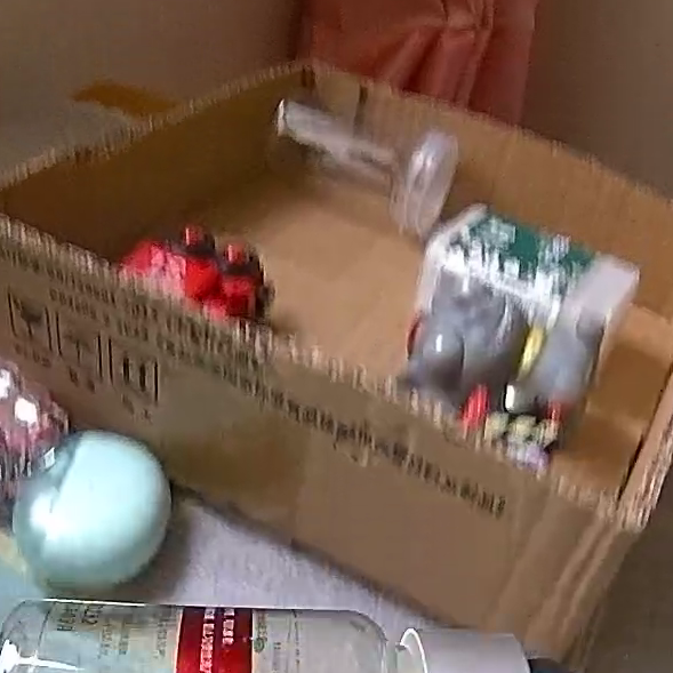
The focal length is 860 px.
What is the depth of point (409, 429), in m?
0.230
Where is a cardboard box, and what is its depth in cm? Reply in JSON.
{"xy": [285, 421], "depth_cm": 25.5}
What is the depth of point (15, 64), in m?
0.569
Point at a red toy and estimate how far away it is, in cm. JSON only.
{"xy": [190, 266], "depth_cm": 32.5}
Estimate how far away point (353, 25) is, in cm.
79.0
